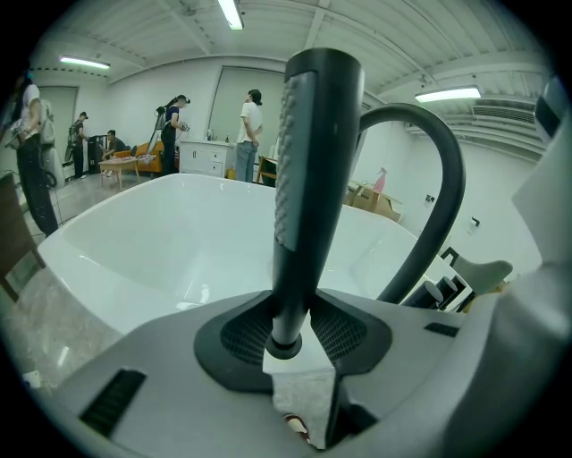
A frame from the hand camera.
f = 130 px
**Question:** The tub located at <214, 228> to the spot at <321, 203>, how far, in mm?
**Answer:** Going straight from the tub located at <214, 228> to the spot at <321, 203> covers 771 mm.

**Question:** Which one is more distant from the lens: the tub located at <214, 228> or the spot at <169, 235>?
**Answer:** As for the tub located at <214, 228> and the spot at <169, 235>, the farther away is the tub located at <214, 228>.

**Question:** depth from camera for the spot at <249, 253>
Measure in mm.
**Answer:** The z-distance from the camera to the spot at <249, 253> is 770 mm.

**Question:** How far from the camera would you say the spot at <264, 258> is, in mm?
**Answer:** Seen from the camera, the spot at <264, 258> lies at a depth of 788 mm.

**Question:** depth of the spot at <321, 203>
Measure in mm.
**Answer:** The camera sees the spot at <321, 203> at a depth of 55 mm.

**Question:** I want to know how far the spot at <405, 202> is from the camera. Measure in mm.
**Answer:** Looking through the camera, the spot at <405, 202> is about 2756 mm away.

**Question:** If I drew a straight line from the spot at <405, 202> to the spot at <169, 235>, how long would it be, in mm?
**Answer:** The vector from the spot at <405, 202> to the spot at <169, 235> has a length of 4210 mm.

